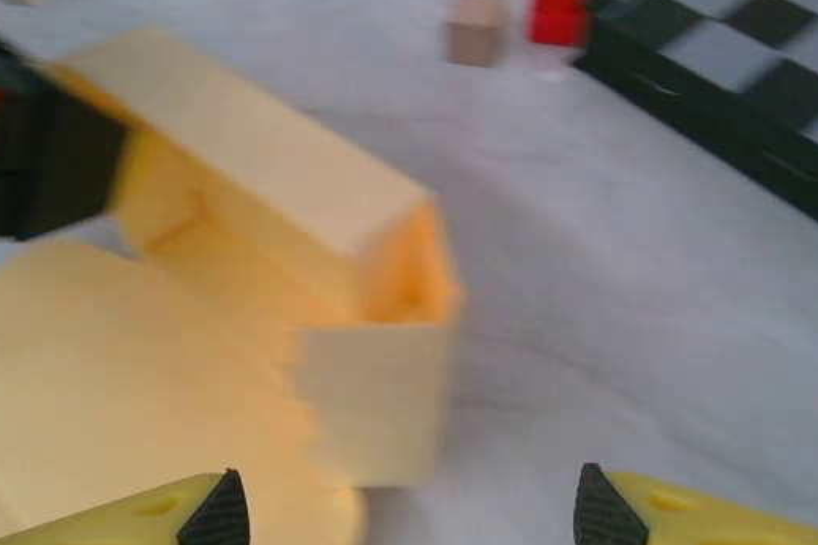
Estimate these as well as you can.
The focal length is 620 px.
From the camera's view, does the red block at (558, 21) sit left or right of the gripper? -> Right.
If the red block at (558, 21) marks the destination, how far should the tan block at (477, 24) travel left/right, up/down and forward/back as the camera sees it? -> 4.9 cm to the right; 0.7 cm up; 1.2 cm forward.
